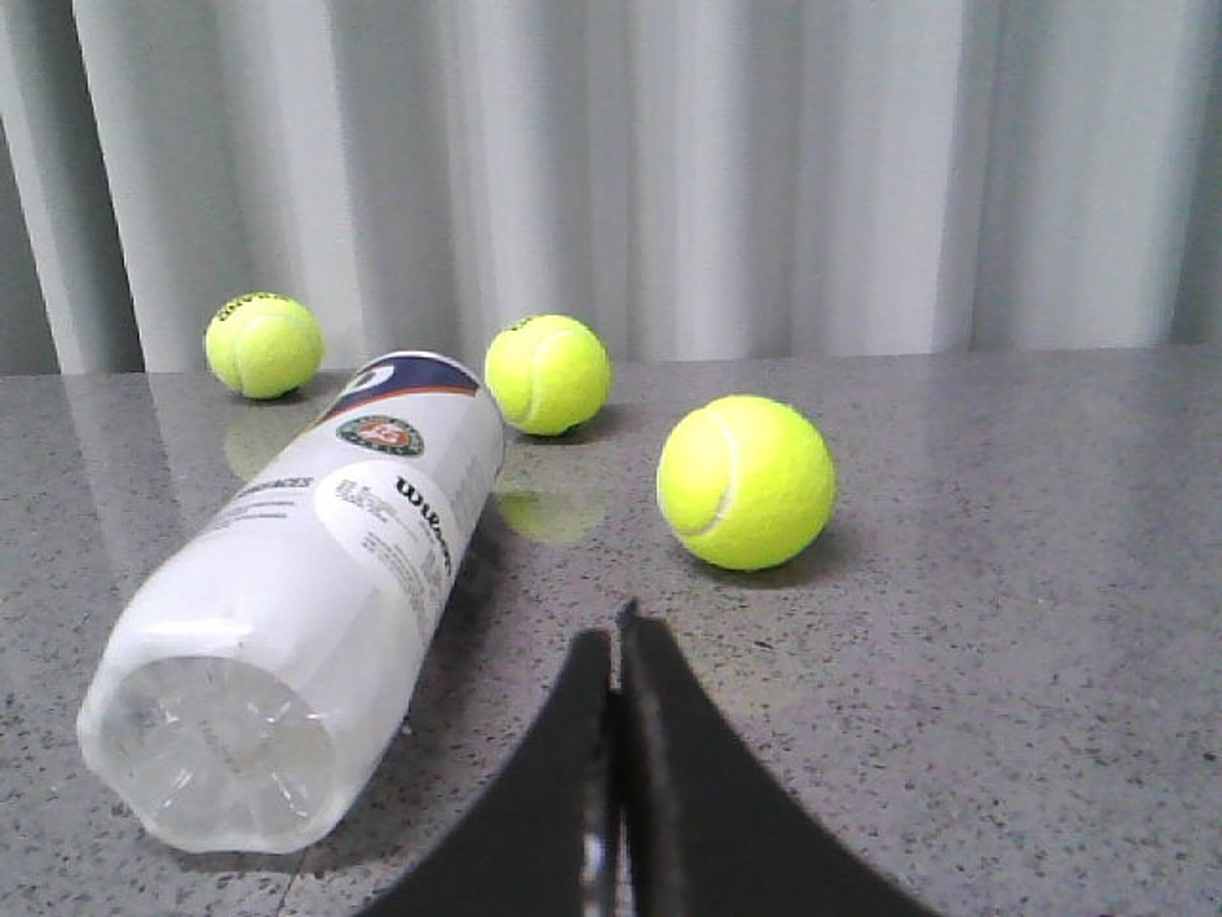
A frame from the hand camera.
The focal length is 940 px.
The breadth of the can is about 6.6 centimetres.
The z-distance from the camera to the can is 25.0 centimetres.
